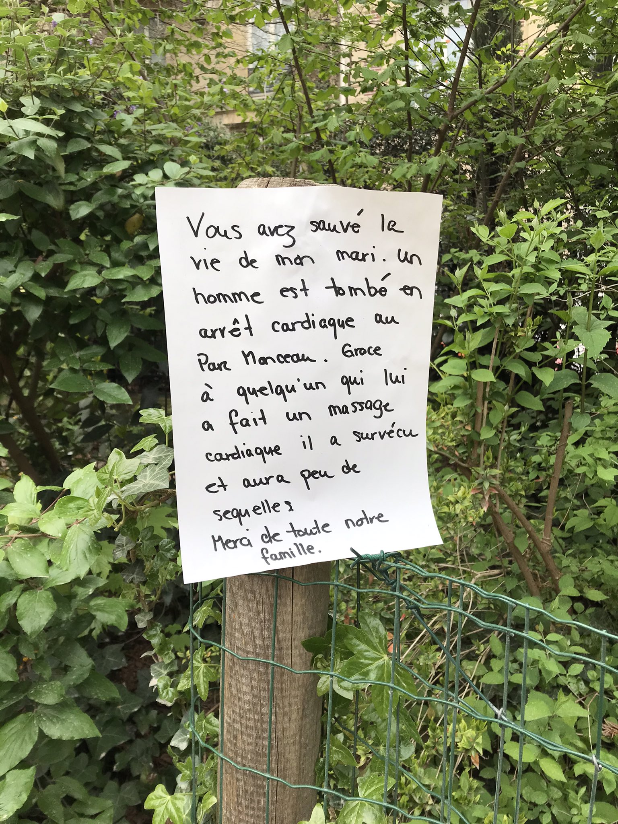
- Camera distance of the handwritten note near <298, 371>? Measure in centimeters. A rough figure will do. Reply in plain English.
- The handwritten note near <298, 371> sits 56 cm from the camera.
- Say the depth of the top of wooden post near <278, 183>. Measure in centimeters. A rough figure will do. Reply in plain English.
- The range from the camera to the top of wooden post near <278, 183> is 56 cm.
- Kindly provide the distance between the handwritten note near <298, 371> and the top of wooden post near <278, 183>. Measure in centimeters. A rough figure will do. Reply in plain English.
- distance from the handwritten note near <298, 371> to the top of wooden post near <278, 183> is roughly 15 cm
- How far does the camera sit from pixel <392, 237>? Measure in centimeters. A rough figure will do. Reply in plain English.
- Seen from the camera, pixel <392, 237> lies at a depth of 57 cm.
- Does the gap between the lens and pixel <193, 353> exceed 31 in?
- No
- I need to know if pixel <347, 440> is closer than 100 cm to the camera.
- Yes
